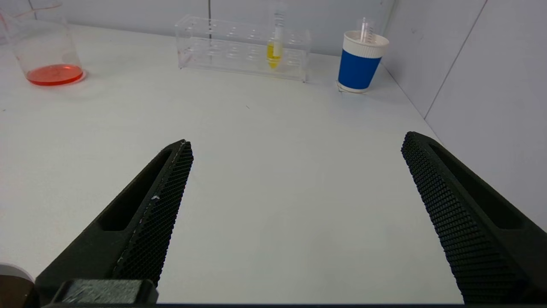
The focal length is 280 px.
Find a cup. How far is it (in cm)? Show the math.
Location: (363, 54)
Edges: (358, 92), (366, 42)
Size in the image = √((366 - 358)² + (92 - 42)²) = 51 px
Physical size ≈ 9.0 cm
Depth = focal length × physical size / size in the image = 280 × 9.0 / 51 = 49.4 cm
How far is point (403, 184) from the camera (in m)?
0.329
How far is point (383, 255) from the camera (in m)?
0.249
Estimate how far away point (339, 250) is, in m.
0.248
